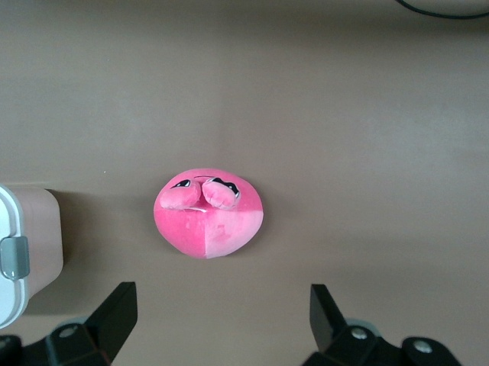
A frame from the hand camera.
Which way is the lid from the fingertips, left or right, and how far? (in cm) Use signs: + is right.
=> -32.9
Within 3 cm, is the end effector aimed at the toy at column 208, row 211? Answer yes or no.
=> no
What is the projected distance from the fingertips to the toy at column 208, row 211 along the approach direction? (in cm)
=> 28.0
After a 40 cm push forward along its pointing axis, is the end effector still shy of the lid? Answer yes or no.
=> no
